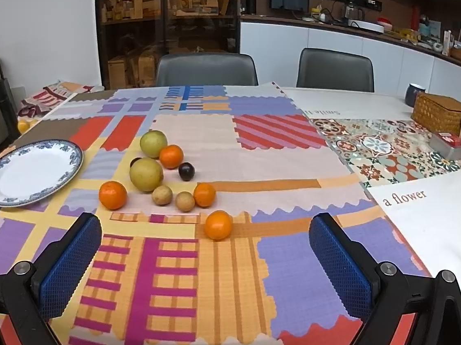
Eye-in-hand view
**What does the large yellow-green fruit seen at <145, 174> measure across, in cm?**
4.8 centimeters

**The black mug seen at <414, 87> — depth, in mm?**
734 millimeters

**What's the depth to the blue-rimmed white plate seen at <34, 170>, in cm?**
39.7 centimeters

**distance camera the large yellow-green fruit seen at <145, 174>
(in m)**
0.346 meters

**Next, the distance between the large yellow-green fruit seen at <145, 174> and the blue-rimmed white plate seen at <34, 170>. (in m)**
0.246 meters

